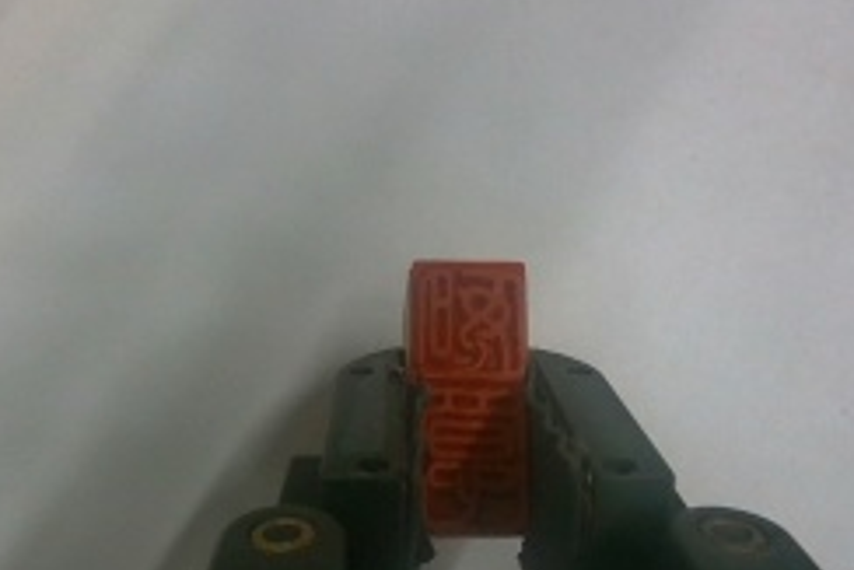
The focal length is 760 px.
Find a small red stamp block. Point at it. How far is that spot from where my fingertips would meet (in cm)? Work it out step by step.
Where the fingertips would meet: pixel (461, 435), depth ≈ 11.2 cm
Small red stamp block: pixel (467, 295), depth ≈ 10.2 cm
Forward = object depth − fingertip depth = 10.2 − 11.2 = -1.0 cm
Right of the fingertips ≈ 0.0 cm
Down from the fingertips ≈ -1.9 cm
Distance = √(forward² + right² + down²) = √((-1.0)² + 0.0² + (-1.9)²) = 2.1 cm
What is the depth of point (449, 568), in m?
0.126
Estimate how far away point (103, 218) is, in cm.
14.0
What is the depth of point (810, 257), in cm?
13.9
